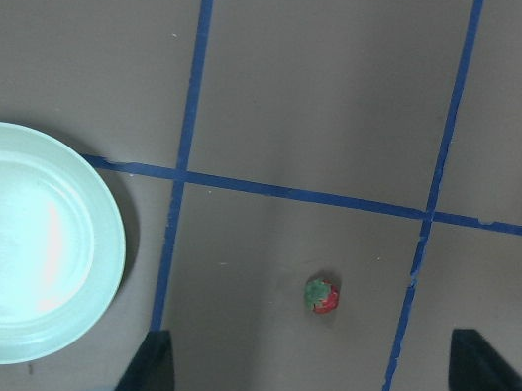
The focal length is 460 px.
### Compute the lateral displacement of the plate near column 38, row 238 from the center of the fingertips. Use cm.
left: 19.8

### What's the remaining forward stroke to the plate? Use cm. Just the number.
19.2

